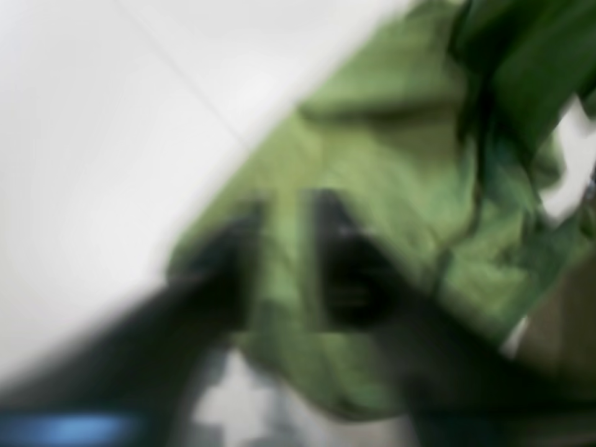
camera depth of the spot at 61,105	19.5cm
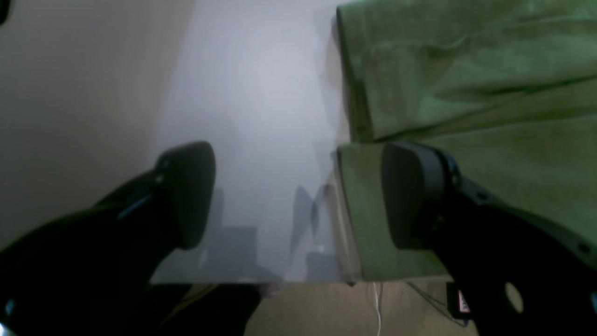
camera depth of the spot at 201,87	21.7cm
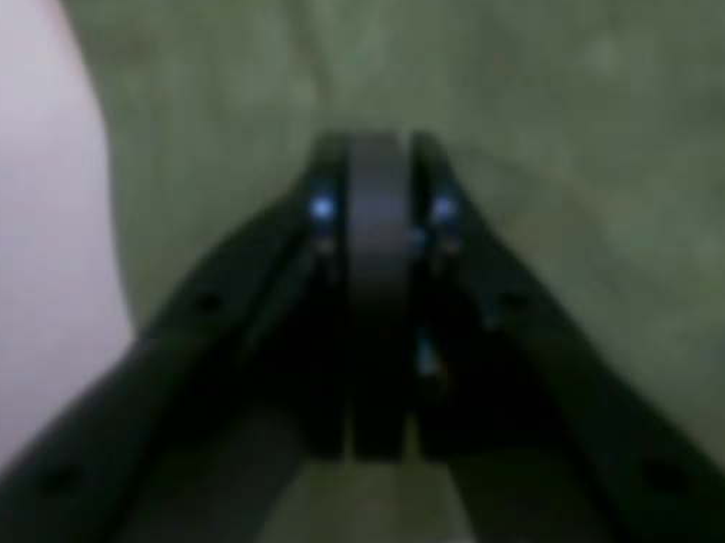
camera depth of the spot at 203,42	12.9cm
